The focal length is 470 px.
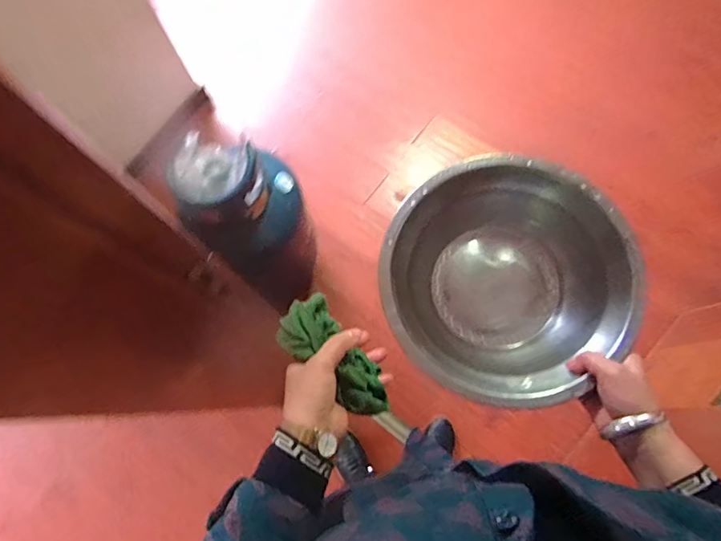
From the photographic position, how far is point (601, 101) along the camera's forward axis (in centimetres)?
157.3

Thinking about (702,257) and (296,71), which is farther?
(296,71)

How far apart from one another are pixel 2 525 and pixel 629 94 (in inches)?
88.05

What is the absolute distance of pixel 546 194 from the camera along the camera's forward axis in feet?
1.843

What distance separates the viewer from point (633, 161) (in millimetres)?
1506

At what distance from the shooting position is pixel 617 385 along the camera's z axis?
0.467 m

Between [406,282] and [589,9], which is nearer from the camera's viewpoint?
[406,282]

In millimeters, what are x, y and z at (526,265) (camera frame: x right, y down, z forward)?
(202, -6, 585)

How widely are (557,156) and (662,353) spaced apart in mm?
731

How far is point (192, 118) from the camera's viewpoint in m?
1.463

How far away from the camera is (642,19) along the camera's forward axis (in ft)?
4.955

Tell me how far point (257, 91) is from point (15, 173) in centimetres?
145.7

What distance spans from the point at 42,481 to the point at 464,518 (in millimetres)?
1433

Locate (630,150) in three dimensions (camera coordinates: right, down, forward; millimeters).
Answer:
(843, -375, 1514)

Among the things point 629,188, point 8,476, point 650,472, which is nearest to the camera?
point 650,472

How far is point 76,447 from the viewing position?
128.2cm

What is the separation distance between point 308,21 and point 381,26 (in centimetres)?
26.7

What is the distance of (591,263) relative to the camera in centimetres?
55.3

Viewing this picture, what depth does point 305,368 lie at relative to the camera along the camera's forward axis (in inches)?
17.27

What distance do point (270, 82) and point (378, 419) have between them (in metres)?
1.149

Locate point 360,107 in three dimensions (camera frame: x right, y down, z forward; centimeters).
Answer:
(-0.3, -54.2, 155.7)

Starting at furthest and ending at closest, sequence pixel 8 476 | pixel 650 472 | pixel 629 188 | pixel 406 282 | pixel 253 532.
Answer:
pixel 629 188 → pixel 8 476 → pixel 406 282 → pixel 650 472 → pixel 253 532

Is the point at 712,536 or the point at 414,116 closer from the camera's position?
the point at 712,536
